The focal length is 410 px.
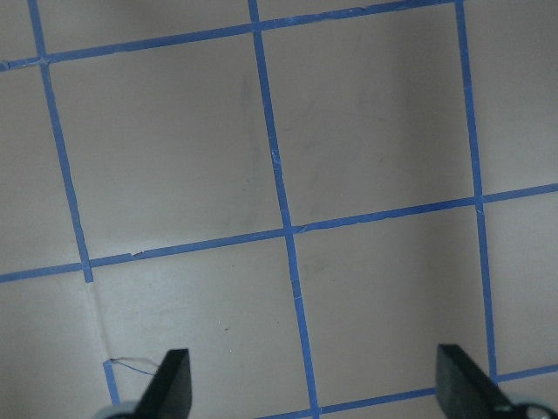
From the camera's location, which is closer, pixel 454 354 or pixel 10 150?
pixel 454 354

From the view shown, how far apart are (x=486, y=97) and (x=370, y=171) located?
0.163m

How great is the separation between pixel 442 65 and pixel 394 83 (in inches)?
2.37

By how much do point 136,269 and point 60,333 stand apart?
125mm

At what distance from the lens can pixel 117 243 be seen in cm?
48.4

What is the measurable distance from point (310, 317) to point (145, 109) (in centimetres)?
31.8

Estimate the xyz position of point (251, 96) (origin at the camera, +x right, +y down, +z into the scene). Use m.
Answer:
(-0.034, -0.131, 0.470)

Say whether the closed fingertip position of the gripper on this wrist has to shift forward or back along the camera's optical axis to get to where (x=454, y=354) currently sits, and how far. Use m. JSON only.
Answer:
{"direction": "back", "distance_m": 0.026}

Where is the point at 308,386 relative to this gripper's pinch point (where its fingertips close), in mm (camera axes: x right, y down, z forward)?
(23, 169, 359)

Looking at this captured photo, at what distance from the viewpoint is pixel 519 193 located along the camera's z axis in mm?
500

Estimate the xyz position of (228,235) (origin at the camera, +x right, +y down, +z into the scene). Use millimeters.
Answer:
(-63, 31, 489)

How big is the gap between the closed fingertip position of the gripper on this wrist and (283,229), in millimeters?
333

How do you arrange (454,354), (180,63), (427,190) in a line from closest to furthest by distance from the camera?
(454,354) → (180,63) → (427,190)

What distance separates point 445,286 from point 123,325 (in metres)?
0.403

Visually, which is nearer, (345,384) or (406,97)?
(406,97)

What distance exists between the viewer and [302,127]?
477 millimetres

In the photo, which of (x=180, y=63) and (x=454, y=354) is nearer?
(x=454, y=354)

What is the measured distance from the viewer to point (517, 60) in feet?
1.572

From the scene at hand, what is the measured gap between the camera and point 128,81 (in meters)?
0.461

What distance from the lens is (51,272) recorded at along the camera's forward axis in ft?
1.589

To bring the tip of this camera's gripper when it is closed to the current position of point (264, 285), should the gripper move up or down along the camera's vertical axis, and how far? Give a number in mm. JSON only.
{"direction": "down", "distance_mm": 35}

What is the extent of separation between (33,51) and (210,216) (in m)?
0.270

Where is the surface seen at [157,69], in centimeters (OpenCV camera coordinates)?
(-14.0, -15.9, 46.1)

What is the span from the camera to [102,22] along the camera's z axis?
0.452 meters

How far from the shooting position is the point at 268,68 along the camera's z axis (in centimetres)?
46.7

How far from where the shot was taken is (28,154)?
0.466 meters

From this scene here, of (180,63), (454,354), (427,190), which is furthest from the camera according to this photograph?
(427,190)
